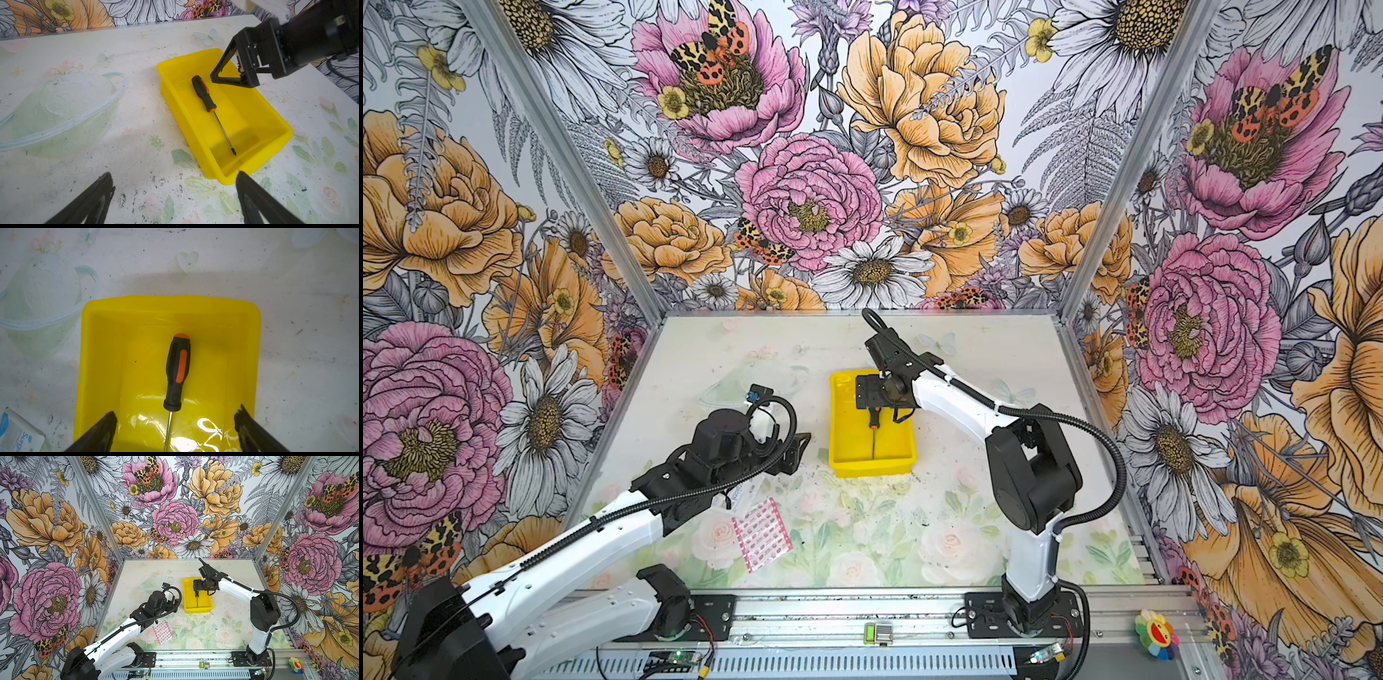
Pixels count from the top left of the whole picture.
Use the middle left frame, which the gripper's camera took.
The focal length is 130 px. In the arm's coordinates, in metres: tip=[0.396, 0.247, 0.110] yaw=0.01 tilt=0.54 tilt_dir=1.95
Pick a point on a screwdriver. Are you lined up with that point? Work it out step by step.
Screwdriver: pixel (177, 367)
Going straight down, the gripper lands at: (188, 384)
Gap right in the picture ≈ -0.011 m
Gap up in the picture ≈ 0.025 m
Picture right, in the arm's axes = (cos(yaw), sin(yaw)) = (cos(0.01), sin(0.01)) = (1.000, 0.010)
Picture up, in the arm's axes = (-sin(yaw), cos(yaw)) = (-0.010, 1.000)
Move = gap right × picture right + gap up × picture up = -0.011 × (1.000, 0.010) + 0.025 × (-0.010, 1.000) = (-0.011, 0.025) m
Goal = tip + move = (0.396, 0.247) + (-0.011, 0.025) = (0.385, 0.272) m
Length of the move = √((-0.011)² + 0.025²) = 0.027 m
Lined up (within 0.02 m)? 0.027 ≥ 0.02, so no
